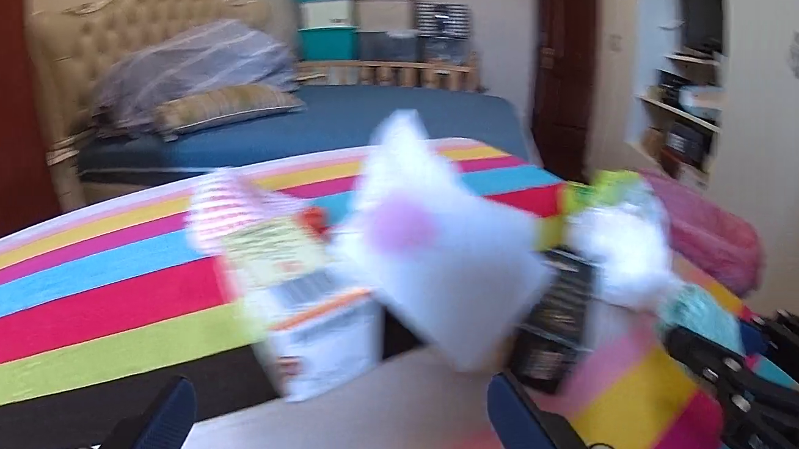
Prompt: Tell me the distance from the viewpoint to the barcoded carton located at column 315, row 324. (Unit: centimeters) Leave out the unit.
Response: 15.8

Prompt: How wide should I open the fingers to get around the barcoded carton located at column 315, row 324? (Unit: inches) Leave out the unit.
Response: 2.0

